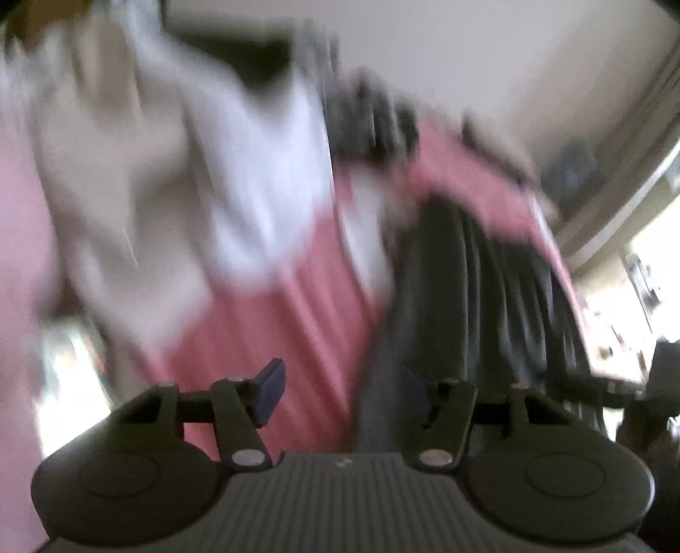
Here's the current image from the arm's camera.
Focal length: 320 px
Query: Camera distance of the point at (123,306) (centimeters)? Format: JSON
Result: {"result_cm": 19.0}
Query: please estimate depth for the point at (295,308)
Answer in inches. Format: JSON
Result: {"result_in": 11.5}
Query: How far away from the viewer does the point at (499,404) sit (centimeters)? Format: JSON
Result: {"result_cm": 7.5}
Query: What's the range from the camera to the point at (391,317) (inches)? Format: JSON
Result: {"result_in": 13.2}
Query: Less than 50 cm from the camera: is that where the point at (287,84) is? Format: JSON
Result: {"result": true}
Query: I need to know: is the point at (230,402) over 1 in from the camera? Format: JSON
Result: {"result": true}
